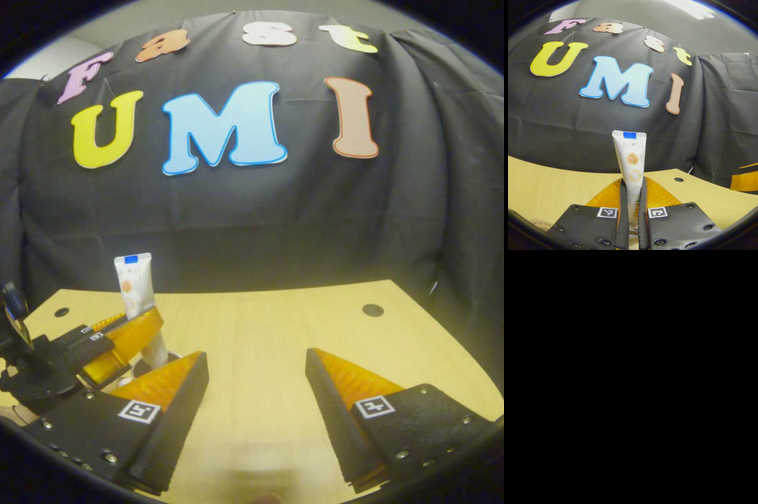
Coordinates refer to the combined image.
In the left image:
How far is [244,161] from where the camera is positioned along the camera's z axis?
1.910 feet

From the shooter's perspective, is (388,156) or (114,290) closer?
(388,156)

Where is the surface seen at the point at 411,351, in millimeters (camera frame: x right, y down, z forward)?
(306, 214, 313)

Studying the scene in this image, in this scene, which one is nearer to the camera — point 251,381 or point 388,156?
point 251,381

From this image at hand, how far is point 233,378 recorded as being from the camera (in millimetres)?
315

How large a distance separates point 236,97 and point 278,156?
0.263 m

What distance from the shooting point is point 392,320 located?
41.7 centimetres

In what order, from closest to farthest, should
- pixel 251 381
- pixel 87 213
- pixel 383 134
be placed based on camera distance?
pixel 251 381 < pixel 383 134 < pixel 87 213

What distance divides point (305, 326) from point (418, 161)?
665mm

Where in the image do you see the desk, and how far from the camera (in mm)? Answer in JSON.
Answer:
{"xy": [261, 336], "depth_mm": 422}

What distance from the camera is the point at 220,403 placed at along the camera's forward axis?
263 millimetres

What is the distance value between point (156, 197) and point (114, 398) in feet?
2.218

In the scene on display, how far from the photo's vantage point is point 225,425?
22.2 cm

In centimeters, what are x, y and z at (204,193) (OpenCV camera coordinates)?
(-13.9, -19.0, 62.5)

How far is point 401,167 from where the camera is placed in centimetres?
53.7

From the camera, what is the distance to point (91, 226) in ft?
2.197

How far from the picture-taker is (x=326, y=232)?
63.4cm

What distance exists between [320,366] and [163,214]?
657mm
